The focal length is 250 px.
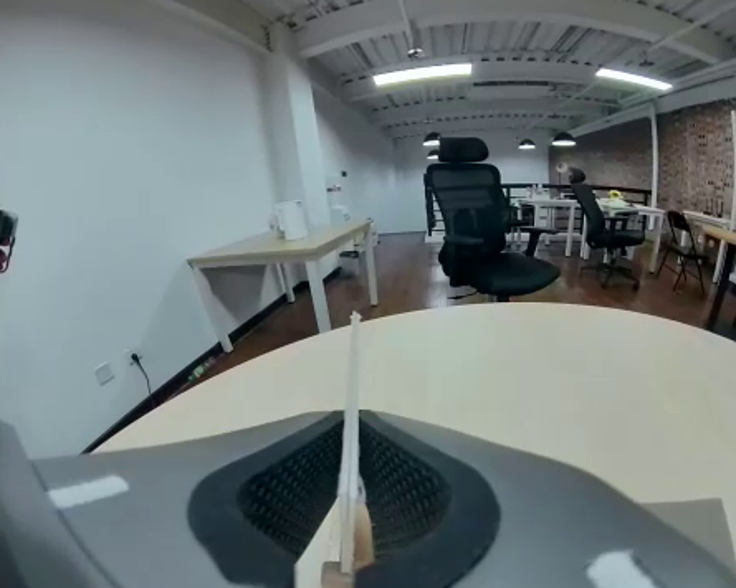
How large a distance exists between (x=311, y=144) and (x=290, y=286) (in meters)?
1.54

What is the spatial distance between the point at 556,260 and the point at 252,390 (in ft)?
12.03

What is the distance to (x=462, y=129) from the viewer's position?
204.46 inches

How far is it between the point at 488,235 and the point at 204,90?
7.314 feet

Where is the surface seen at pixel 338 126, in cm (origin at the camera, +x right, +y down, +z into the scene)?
(-45.7, -275.1, 360.6)

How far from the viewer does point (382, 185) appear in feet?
18.72

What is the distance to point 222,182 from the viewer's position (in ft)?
5.27

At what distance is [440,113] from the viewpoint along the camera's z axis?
4679 millimetres

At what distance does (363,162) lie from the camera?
465.2 cm

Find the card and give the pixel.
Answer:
[351, 425]

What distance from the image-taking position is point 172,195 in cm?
122.9

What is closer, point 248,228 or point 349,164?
point 248,228

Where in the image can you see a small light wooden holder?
(339,578)

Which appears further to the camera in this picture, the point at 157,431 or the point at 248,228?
the point at 248,228

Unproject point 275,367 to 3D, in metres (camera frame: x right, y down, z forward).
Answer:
(-0.123, 0.099, 0.314)

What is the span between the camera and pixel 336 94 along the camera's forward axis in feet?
11.06

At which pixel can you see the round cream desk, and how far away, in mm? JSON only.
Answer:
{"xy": [563, 385], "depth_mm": 234}

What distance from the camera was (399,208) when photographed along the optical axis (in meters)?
6.17

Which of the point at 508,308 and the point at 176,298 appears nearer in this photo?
the point at 508,308

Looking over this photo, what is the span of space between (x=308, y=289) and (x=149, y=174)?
1.89 meters
